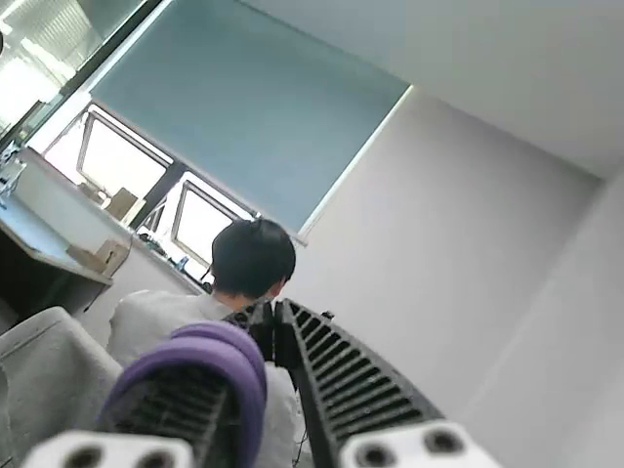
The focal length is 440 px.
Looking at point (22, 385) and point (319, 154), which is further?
point (319, 154)

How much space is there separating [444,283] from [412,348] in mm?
344

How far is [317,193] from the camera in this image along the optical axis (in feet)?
7.794

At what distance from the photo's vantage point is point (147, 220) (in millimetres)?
2584

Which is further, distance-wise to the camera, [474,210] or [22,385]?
[474,210]

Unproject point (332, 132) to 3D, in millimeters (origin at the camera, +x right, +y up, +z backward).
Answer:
(116, 573, -2478)

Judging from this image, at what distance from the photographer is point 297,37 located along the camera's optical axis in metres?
2.744

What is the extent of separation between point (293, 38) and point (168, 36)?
85.6cm

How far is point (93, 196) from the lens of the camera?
266.3 cm

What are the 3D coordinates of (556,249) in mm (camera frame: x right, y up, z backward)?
(1149, -74, -2061)

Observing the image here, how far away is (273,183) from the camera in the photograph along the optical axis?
244.9 cm

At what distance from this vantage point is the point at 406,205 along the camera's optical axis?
88.75 inches

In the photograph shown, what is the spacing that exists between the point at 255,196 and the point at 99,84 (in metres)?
1.401

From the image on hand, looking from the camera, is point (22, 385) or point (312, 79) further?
point (312, 79)

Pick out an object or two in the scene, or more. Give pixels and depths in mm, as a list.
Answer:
- teal blind [243,107]: 2643 mm

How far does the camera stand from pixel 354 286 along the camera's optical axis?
2.159 m

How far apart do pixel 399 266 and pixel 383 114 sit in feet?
2.888

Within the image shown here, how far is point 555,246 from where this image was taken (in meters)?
2.065
